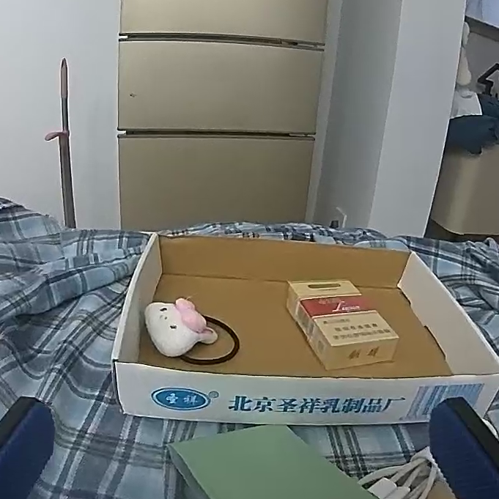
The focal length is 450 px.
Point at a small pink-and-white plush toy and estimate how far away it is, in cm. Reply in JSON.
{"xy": [176, 325], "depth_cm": 29.5}
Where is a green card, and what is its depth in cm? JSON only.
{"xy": [270, 484], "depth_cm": 19.4}
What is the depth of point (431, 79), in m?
1.231
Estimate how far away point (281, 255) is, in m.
0.403
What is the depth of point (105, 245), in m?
0.436
